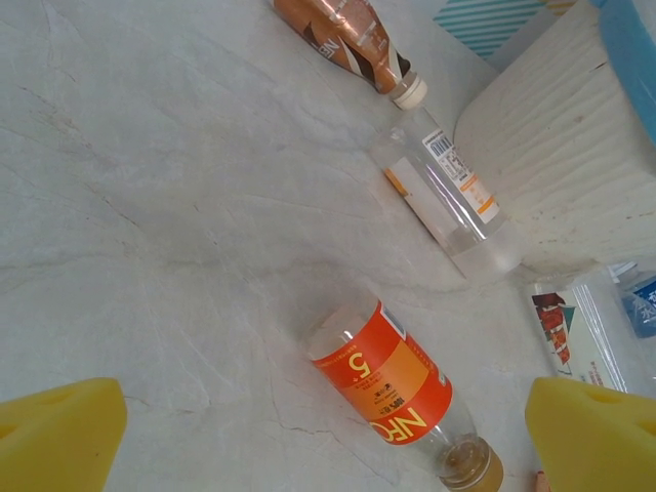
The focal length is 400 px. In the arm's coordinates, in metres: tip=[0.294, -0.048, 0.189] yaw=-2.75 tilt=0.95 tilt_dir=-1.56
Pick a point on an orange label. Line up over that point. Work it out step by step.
Orange label: pixel (381, 371)
Where the gripper would land: (187, 411)
Gap right in the picture ≈ 0.095 m
Gap up in the picture ≈ 0.021 m
Picture right, in the arm's axes = (cos(yaw), sin(yaw)) = (cos(-2.75), sin(-2.75)) = (-0.924, -0.382)
Picture up, in the arm's axes = (-sin(yaw), cos(yaw)) = (0.382, -0.924)
Move = gap right × picture right + gap up × picture up = 0.095 × (-0.924, -0.382) + 0.021 × (0.382, -0.924) = (-0.080, -0.056) m
Target = tip + move = (0.294, -0.048) + (-0.080, -0.056) = (0.214, -0.104) m
Distance to move = √((-0.080)² + (-0.056)²) = 0.098 m
Lined up before the move (within 0.02 m)? 0.098 ≥ 0.02, so no
